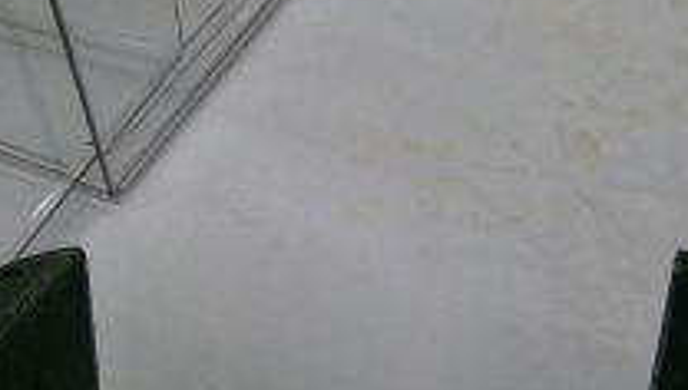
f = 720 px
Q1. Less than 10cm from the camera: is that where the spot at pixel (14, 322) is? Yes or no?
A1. Yes

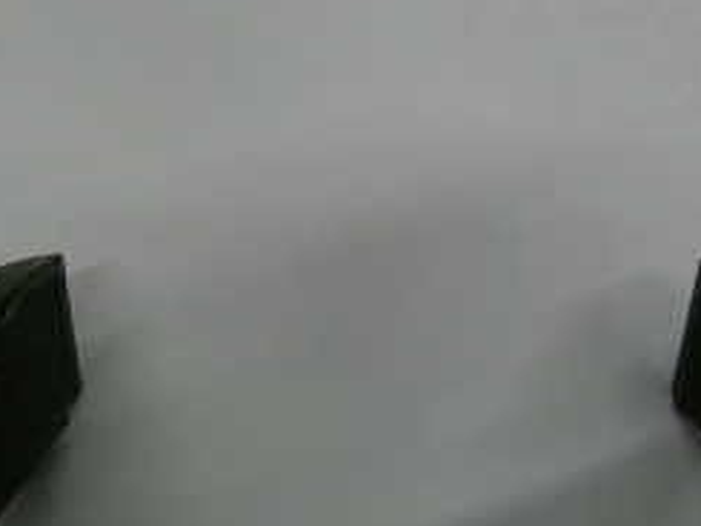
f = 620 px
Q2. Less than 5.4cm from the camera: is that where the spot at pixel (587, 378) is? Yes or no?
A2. No

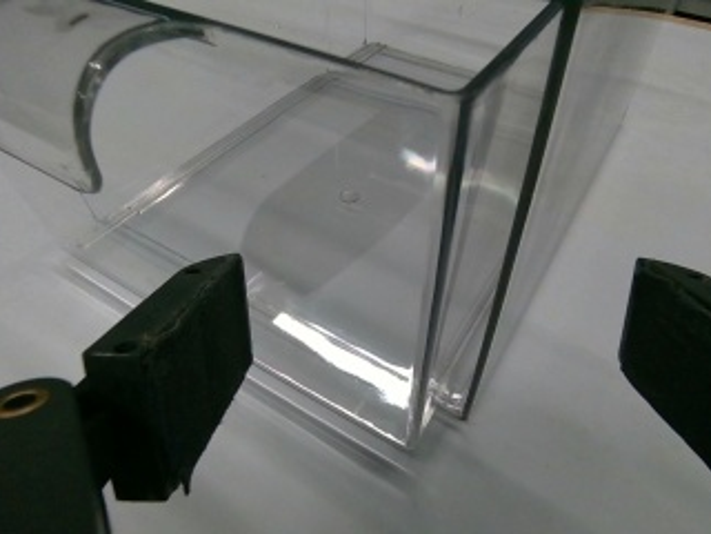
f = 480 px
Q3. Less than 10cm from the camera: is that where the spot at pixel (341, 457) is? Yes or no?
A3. No

